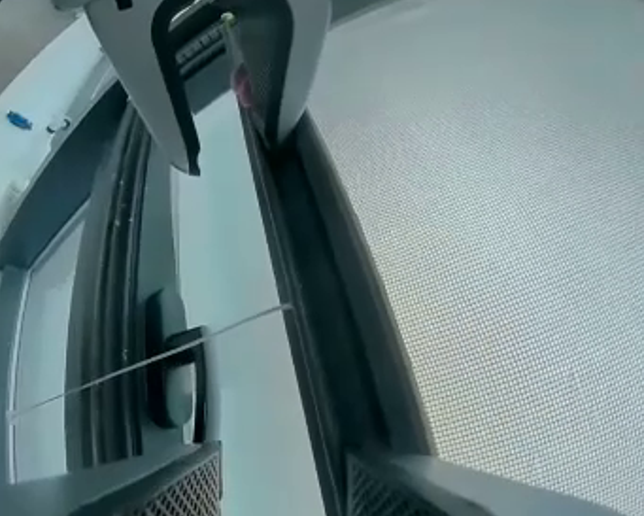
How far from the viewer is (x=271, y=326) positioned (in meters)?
0.21

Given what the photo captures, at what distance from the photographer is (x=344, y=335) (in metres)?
0.11

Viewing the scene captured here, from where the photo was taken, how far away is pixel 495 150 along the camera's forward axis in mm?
207

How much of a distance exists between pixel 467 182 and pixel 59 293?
0.73 meters

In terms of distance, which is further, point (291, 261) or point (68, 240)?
point (68, 240)

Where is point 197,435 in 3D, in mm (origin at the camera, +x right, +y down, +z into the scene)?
(-80, 115, 151)

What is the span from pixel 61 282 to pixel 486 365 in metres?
0.74

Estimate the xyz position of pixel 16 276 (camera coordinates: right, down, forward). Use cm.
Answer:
(-83.5, 1.5, 52.4)

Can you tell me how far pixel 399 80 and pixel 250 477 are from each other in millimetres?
374

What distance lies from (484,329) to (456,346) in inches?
0.80

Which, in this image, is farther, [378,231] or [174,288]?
[174,288]

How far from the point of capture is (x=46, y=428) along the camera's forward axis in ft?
1.10

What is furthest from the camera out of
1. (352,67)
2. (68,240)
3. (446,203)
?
(68,240)

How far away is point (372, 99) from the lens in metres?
0.27

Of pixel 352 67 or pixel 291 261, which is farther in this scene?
pixel 352 67

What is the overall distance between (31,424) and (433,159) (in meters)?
0.84

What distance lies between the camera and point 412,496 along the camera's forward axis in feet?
0.17

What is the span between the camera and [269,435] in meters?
0.17

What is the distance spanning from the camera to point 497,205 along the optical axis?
0.19m

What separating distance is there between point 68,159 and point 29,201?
0.536 feet

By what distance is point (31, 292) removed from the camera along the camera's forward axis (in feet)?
1.76

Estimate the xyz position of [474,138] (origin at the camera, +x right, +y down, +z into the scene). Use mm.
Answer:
(123, -97, 217)

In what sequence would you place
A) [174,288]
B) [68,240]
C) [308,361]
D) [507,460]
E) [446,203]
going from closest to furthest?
[308,361] → [507,460] → [446,203] → [174,288] → [68,240]
